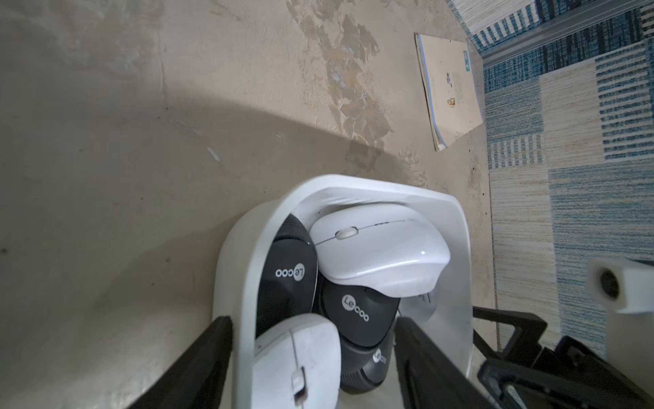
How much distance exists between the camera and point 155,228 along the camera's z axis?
0.371 feet

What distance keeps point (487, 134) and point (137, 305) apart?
80.3cm

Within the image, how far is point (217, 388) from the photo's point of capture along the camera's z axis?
8.1 cm

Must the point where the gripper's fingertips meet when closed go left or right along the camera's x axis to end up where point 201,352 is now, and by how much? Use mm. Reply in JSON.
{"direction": "left", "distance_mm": 37}

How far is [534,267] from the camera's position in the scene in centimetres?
54.3

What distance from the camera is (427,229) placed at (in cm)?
16.3

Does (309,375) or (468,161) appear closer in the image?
(309,375)

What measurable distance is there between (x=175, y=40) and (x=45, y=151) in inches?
3.08

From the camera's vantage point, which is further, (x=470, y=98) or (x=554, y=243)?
(x=554, y=243)

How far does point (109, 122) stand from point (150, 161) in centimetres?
2.1

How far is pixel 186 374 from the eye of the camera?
0.066 m

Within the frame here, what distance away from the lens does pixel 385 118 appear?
25.8 cm

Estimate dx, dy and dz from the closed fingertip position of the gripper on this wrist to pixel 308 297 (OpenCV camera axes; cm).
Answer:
(-0.5, 0.3, 3.6)

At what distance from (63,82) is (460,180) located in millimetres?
481

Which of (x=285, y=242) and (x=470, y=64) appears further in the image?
(x=470, y=64)

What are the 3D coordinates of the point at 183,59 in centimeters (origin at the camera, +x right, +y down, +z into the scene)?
(-7.3, -7.2, 12.6)

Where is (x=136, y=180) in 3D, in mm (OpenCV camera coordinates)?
(-86, -8, 110)

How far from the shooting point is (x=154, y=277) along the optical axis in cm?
11.1

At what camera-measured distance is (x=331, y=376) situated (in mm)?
108

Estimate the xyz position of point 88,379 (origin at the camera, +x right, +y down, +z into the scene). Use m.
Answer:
(-0.094, 0.071, 0.095)

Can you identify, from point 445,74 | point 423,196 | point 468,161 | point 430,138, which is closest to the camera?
point 423,196

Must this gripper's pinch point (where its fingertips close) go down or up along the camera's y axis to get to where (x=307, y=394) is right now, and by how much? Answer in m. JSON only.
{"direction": "down", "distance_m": 0.029}

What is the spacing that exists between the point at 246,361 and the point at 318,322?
0.038 metres

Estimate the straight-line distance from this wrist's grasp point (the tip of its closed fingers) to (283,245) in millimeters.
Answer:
42

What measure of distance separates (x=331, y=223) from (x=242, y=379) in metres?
0.097

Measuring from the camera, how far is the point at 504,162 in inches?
23.69

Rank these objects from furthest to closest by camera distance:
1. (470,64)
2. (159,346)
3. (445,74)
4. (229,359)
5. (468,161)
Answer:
1. (470,64)
2. (468,161)
3. (445,74)
4. (159,346)
5. (229,359)
